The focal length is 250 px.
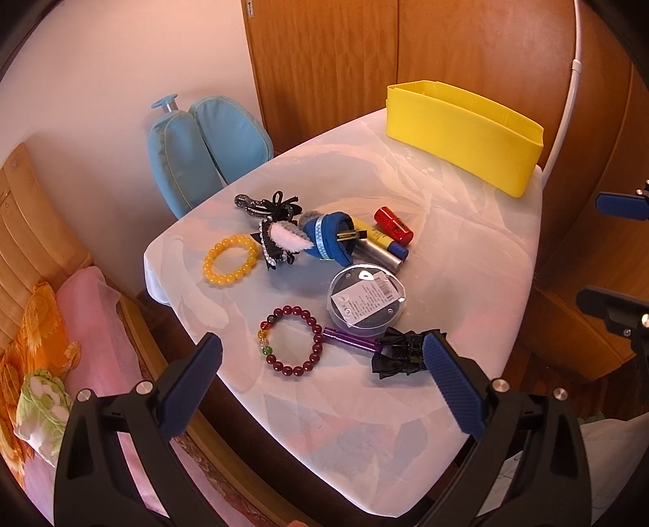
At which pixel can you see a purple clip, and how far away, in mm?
(350, 339), 227 mm

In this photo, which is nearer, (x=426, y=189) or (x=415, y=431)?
(x=415, y=431)

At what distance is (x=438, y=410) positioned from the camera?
0.597ft

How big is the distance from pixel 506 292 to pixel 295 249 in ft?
0.86

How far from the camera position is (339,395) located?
203 mm

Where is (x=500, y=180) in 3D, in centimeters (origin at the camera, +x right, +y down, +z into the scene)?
(33.0, -15.9, 35.4)

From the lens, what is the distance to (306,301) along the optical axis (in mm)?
265

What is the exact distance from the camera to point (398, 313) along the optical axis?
230mm

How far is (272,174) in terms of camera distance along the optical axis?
0.42 metres

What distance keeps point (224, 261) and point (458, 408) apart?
301 millimetres

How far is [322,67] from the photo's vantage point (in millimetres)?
707

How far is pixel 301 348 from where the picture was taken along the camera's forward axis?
233 mm

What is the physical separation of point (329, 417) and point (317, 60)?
40.51 inches

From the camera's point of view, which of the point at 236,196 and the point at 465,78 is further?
the point at 465,78

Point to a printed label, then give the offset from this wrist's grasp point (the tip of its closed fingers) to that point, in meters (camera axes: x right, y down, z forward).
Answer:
(367,300), offset (0.044, -0.002, 0.105)

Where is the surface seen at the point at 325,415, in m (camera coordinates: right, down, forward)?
(0.003, 0.133, 0.192)

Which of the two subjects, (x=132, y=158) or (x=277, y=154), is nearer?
(x=132, y=158)

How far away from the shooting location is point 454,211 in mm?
334

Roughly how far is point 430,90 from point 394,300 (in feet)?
2.01
